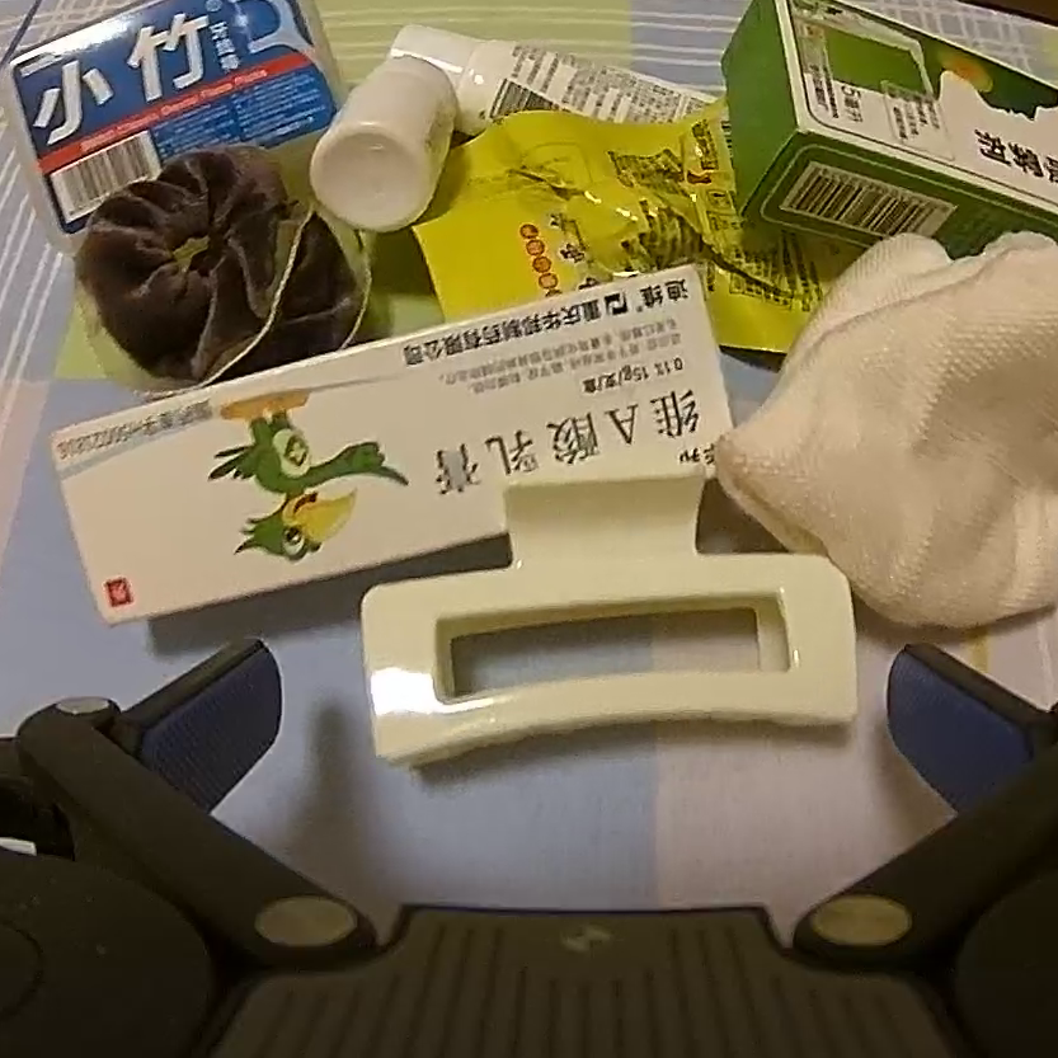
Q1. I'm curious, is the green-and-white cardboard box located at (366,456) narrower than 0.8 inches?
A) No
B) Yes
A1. A

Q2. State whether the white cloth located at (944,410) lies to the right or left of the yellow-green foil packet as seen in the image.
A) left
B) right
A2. B

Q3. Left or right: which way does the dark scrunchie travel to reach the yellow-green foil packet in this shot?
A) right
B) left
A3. A

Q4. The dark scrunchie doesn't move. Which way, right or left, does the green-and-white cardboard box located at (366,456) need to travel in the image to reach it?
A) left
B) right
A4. A

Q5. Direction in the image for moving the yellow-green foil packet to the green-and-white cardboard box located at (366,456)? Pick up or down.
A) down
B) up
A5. A

